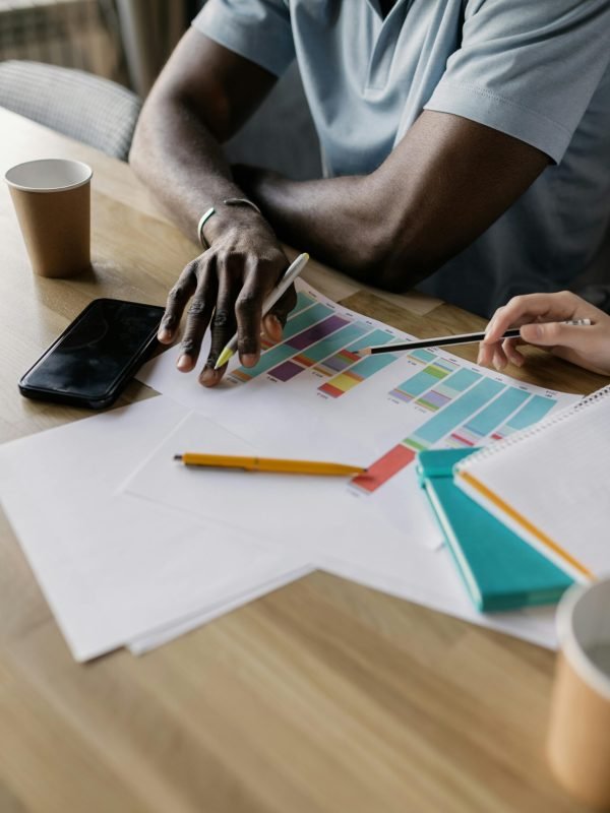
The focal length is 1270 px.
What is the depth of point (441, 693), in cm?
74.0
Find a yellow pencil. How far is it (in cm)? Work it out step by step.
Location: (267, 464)
Edges: (174, 456), (365, 471)
Size in pixels = √((365 - 174)² + (471 - 456)²) = 192 px
Actual size ≈ 13.1 cm
Depth = focal length · actual size / size in pixels = 1270 · 13.1 / 192 = 86.7 cm
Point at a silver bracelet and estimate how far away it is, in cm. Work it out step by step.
Location: (214, 211)
Edges: (197, 233), (247, 198)
Size in pixels = √((247 - 197)² + (233 - 198)²) = 61 px
Actual size ≈ 5.5 cm
Depth = focal length · actual size / size in pixels = 1270 · 5.5 / 61 = 114.5 cm
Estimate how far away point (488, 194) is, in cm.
111.8
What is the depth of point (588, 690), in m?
0.661
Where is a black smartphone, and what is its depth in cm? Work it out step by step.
Location: (95, 355)
Edges: (28, 397), (159, 307)
Size in pixels = √((159 - 28)² + (397 - 307)²) = 159 px
Actual size ≈ 12.1 cm
Depth = focal length · actual size / size in pixels = 1270 · 12.1 / 159 = 96.6 cm
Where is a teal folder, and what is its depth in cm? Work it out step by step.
Location: (486, 543)
Edges: (419, 453), (535, 604)
Size in pixels = √((535 - 419)² + (604 - 453)²) = 190 px
Actual size ≈ 11.8 cm
Depth = focal length · actual size / size in pixels = 1270 · 11.8 / 190 = 78.9 cm
